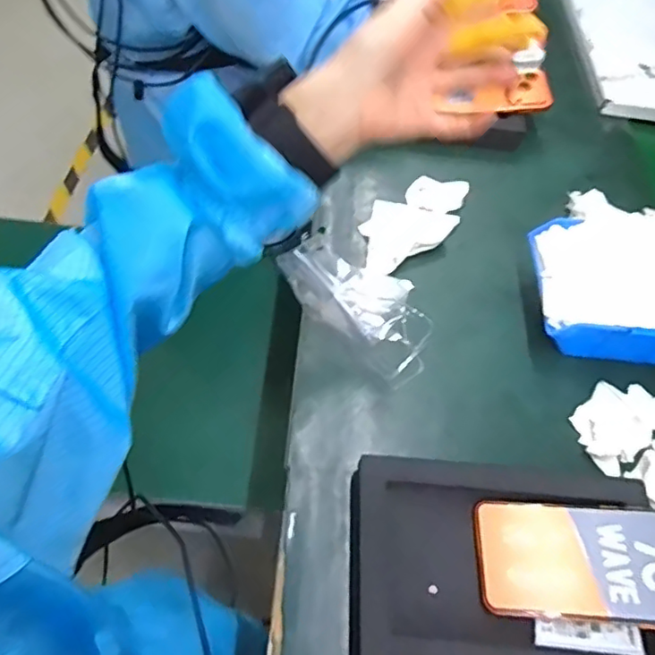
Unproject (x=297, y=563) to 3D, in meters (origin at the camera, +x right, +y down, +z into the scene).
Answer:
(-0.024, 0.173, 0.440)

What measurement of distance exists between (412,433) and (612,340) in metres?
0.193

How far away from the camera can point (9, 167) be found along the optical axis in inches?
76.36

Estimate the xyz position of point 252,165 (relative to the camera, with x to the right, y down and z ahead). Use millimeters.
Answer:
(-44, -95, 327)

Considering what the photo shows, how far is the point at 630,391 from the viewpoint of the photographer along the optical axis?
1.741 feet

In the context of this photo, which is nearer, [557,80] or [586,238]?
[586,238]

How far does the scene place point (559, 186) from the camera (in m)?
0.664

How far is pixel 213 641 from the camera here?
534mm

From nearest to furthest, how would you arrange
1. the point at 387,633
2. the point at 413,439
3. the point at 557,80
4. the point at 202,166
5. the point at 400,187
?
the point at 202,166 → the point at 387,633 → the point at 413,439 → the point at 400,187 → the point at 557,80

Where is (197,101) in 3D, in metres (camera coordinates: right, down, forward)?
(-0.075, -0.130, 0.314)

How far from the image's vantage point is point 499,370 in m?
0.542

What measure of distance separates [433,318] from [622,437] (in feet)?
0.604

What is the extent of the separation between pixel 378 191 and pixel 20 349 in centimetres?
45.1

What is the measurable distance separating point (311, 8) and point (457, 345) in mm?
397

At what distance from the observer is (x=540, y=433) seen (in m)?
0.504

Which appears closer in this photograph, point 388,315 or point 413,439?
point 413,439

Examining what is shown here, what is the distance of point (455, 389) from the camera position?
52.5 cm

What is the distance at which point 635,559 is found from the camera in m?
0.432

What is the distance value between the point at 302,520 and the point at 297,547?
0.065 feet

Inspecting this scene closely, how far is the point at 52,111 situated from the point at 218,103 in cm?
187.5

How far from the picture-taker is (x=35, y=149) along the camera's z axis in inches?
76.54

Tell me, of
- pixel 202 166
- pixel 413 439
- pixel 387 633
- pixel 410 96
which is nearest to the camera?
pixel 202 166

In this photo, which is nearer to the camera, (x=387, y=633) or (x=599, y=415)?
(x=387, y=633)
